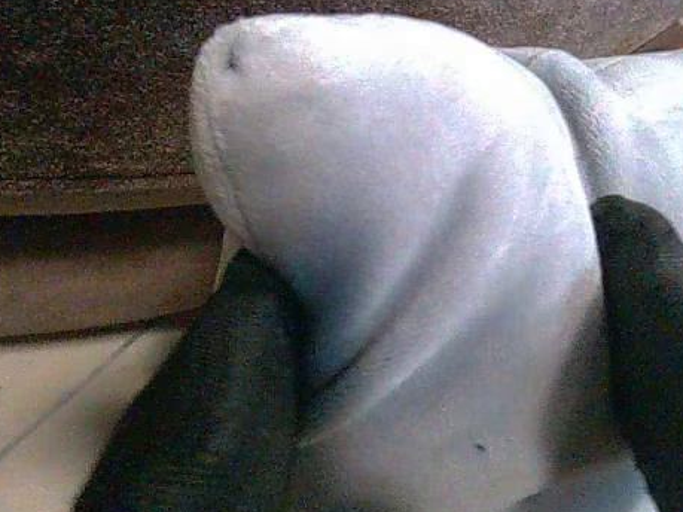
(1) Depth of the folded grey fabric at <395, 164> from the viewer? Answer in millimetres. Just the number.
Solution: 70
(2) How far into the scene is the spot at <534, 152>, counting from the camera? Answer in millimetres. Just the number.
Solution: 77
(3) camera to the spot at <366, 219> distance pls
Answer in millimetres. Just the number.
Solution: 71
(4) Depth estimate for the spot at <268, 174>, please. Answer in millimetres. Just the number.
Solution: 70
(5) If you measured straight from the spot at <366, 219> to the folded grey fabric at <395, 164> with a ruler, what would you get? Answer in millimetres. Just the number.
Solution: 7
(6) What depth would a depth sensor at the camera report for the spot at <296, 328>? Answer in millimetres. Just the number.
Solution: 79
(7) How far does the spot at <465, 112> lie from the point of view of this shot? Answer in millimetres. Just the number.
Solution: 73
